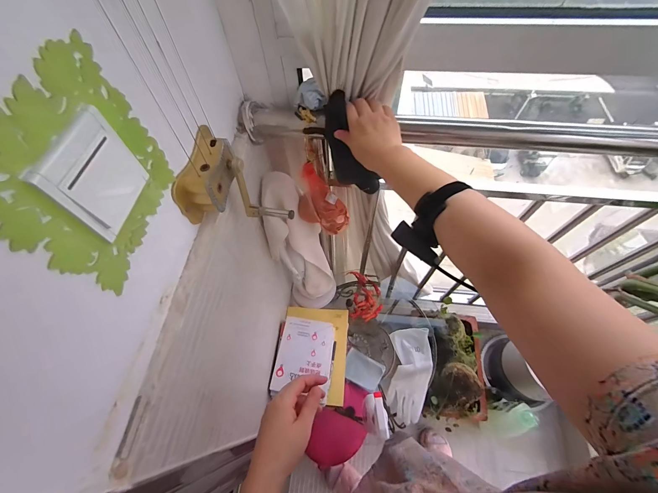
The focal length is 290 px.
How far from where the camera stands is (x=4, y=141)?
7.34 inches

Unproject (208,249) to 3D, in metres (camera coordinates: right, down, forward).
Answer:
(-0.175, 0.005, 0.421)

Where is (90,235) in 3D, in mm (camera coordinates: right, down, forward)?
(-208, -10, 253)

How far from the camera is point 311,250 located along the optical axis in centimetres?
79.1

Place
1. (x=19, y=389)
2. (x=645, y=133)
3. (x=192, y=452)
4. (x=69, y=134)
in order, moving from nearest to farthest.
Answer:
(x=69, y=134)
(x=19, y=389)
(x=192, y=452)
(x=645, y=133)

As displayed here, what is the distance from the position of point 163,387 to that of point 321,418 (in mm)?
867

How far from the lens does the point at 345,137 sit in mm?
503

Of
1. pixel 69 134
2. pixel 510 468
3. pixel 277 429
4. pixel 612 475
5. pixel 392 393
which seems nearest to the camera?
pixel 612 475

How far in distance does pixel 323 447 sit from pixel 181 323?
923 mm

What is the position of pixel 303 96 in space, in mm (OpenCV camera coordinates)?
(-46, -269, 517)

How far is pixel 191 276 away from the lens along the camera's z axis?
0.397m

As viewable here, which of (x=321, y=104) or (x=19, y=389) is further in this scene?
(x=321, y=104)

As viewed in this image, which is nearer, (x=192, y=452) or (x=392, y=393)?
(x=192, y=452)

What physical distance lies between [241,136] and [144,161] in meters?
0.249

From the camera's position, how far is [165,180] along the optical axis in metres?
0.344

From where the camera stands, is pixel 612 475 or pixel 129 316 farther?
pixel 129 316

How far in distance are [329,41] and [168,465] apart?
0.617m

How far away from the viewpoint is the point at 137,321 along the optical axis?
16.10 inches

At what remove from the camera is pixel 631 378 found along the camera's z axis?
7.46 inches

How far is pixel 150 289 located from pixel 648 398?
1.729 feet

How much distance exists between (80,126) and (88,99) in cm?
2.8

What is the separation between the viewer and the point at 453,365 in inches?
44.49

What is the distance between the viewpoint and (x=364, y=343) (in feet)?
4.719
